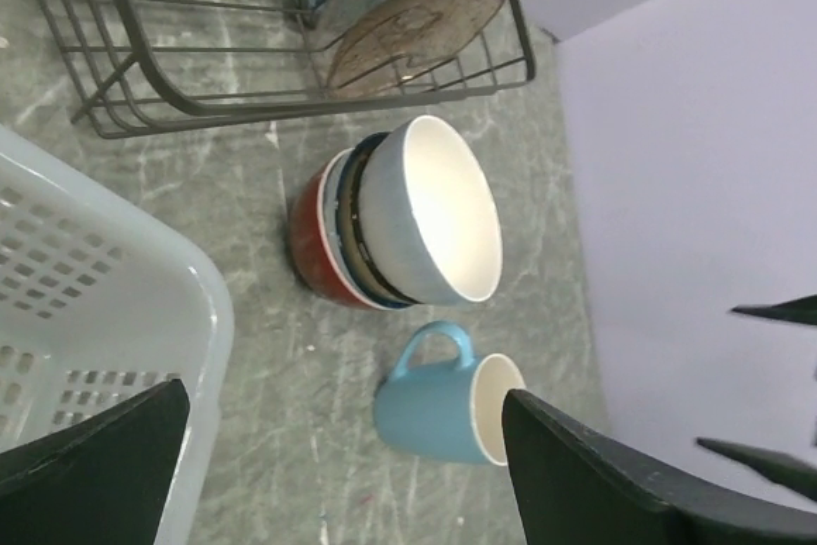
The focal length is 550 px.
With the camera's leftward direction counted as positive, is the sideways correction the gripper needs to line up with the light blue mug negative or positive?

negative

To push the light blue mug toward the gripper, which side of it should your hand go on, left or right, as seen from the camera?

right

